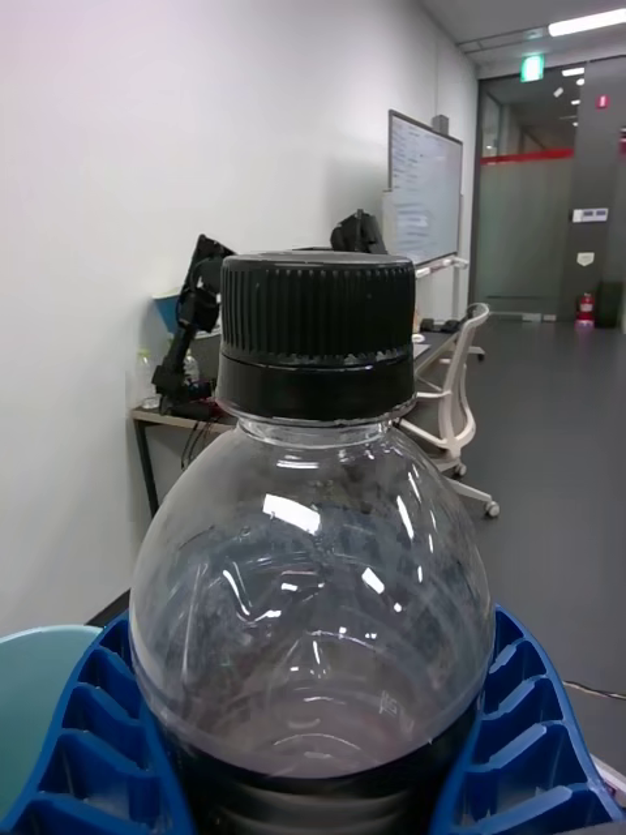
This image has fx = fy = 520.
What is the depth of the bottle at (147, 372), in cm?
186.8
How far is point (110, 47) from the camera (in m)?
1.566
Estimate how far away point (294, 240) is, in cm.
262.2
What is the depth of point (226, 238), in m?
2.157
